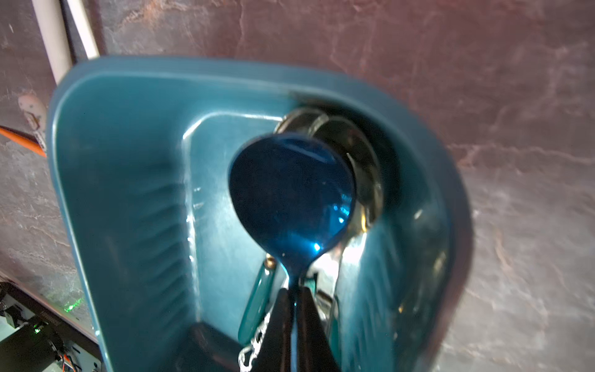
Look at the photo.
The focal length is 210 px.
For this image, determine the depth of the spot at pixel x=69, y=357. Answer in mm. 288
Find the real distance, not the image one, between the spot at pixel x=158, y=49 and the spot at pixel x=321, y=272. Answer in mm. 168
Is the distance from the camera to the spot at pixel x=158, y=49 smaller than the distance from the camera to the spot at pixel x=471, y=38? No
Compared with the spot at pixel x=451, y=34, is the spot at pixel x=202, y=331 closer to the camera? No
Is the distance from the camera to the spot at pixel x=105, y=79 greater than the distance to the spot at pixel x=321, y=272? No
